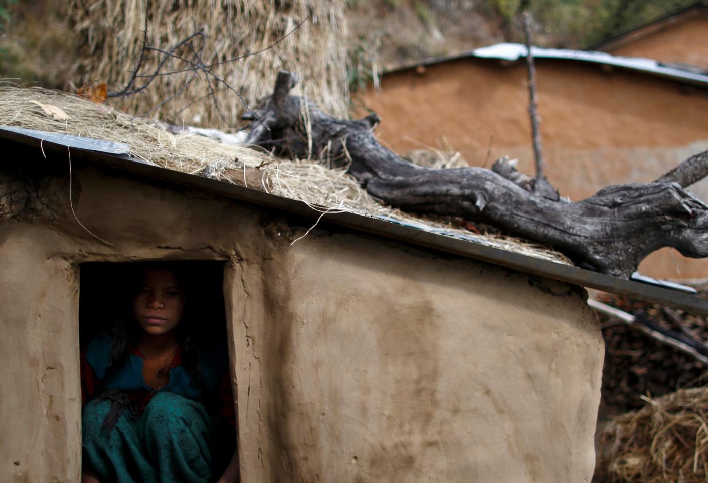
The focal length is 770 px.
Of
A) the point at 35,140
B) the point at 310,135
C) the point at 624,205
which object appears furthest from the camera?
the point at 310,135

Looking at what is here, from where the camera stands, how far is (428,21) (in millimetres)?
16384

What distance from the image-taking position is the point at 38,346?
290 centimetres

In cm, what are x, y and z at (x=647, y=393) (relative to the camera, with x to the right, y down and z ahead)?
(257, 133, 660)

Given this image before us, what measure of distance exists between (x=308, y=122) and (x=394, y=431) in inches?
69.9

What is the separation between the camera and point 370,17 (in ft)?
49.3

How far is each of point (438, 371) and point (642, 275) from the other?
106cm

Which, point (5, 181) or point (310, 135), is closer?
point (5, 181)

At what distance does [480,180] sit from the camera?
3.30 metres

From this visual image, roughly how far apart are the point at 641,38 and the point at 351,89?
27.7ft

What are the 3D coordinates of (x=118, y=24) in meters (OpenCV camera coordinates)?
(-1.79, -1.66, 6.01)

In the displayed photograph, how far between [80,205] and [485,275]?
153 cm

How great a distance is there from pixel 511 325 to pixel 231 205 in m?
1.17

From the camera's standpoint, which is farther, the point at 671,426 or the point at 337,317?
the point at 671,426

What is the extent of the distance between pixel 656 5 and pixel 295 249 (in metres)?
18.8

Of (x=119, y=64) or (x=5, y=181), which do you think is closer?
(x=5, y=181)

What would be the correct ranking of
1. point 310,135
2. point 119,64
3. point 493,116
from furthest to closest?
point 493,116, point 119,64, point 310,135

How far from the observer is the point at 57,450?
2.96m

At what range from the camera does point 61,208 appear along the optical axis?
2.88 m

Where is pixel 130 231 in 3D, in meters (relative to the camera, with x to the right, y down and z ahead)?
(-0.83, -0.04, 2.92)

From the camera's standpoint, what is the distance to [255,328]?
3.00 m

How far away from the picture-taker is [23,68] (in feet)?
31.5

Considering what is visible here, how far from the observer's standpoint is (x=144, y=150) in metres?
2.82
